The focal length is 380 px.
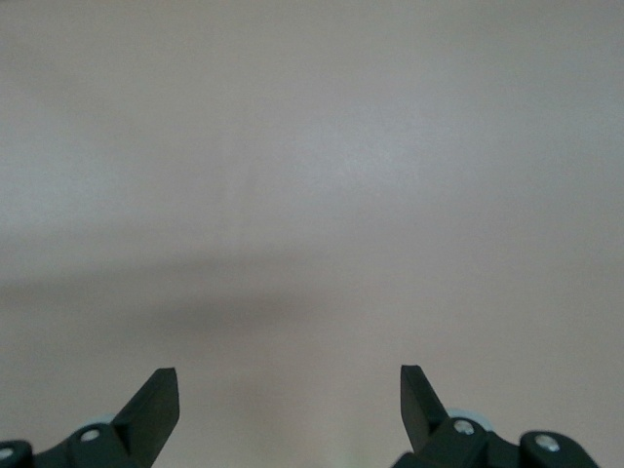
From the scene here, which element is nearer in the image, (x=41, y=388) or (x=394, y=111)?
(x=394, y=111)

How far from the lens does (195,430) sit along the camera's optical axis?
69.9cm

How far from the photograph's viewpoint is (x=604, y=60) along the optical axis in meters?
0.621

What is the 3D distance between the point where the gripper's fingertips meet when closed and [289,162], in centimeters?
51.6

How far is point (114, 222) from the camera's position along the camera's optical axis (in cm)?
65.8

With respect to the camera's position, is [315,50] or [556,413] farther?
[556,413]

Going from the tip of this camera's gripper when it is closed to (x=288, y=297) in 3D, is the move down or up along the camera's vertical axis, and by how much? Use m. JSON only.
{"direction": "down", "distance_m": 0.051}

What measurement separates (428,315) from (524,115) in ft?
1.243

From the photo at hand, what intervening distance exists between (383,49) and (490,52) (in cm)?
17.9

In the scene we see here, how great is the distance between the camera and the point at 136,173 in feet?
2.128

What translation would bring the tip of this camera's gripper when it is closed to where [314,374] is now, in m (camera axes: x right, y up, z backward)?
(0.011, -0.194, -0.521)

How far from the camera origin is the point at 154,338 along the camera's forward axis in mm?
680

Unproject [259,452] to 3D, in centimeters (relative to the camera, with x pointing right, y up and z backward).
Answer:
(-10.3, -40.8, -70.3)

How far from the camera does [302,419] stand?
0.695m

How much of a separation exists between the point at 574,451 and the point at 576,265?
2.270 feet

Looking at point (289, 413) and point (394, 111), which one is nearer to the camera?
point (394, 111)

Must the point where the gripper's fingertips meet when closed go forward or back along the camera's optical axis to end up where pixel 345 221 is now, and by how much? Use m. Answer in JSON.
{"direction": "forward", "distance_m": 0.490}

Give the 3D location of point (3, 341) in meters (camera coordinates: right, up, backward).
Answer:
(-0.568, -0.194, -0.682)

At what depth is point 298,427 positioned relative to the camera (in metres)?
0.697

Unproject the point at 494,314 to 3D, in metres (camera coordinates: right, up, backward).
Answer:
(0.322, -0.141, -0.670)

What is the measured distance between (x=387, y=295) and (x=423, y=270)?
0.077 metres

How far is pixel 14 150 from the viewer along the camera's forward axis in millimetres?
646

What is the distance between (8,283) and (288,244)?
50.9cm

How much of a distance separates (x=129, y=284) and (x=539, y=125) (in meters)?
0.764

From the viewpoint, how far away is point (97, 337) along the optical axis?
26.79 inches
